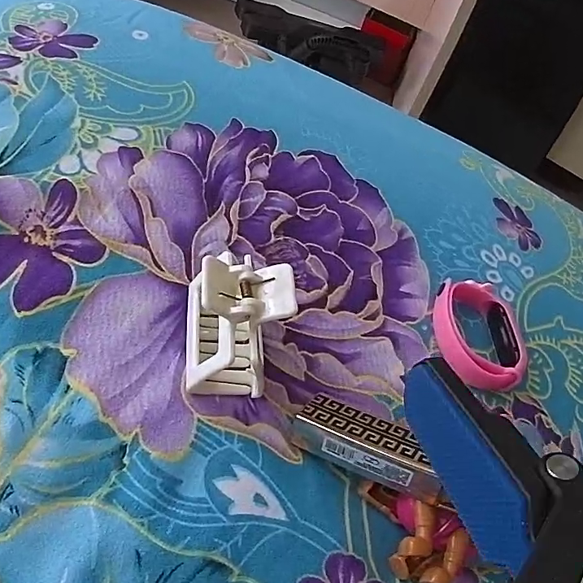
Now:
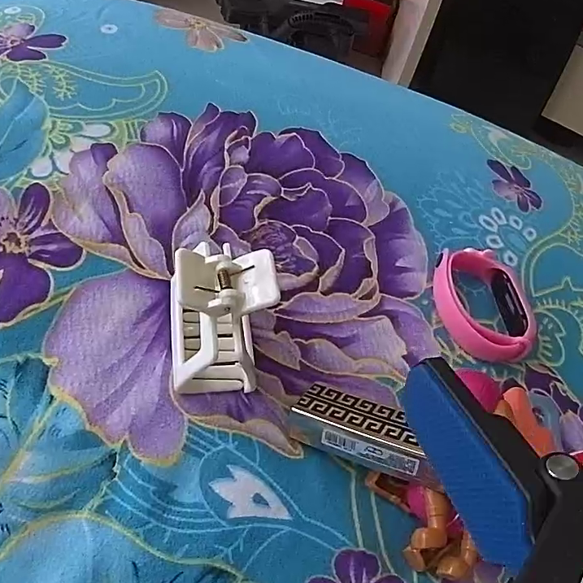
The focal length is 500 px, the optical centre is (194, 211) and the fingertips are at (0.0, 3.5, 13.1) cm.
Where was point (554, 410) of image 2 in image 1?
[538, 440]
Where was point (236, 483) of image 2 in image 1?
[238, 482]
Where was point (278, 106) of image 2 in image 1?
[299, 128]
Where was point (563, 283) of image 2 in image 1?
[555, 321]
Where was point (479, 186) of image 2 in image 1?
[483, 222]
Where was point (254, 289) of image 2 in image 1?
[271, 300]
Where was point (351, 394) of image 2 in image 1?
[352, 407]
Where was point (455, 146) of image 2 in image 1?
[464, 182]
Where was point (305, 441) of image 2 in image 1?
[305, 447]
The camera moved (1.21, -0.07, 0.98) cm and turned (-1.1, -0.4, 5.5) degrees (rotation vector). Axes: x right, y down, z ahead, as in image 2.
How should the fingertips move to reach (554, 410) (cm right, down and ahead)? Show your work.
In image 1: (538, 440)
Lens distortion: too large to triangulate
Depth by eye ≈ 16.7 cm
Right of the camera ≈ 16.1 cm
Down from the camera ≈ 8.8 cm
From the fingertips = (right, down, depth) - fingertips = (16.1, 8.8, 16.7) - (0.0, 3.5, 13.1) = (16.1, 5.3, 3.6) cm
If I closed now, would that point be between the fingertips? no
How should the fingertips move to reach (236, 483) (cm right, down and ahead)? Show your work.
In image 1: (238, 482)
Lens distortion: too large to triangulate
Depth by eye ≈ 15.7 cm
Right of the camera ≈ 1.5 cm
Down from the camera ≈ 9.5 cm
From the fingertips = (right, down, depth) - fingertips = (1.5, 9.5, 15.7) - (0.0, 3.5, 13.1) = (1.5, 6.0, 2.6) cm
If I closed now, would that point be between the fingertips? no
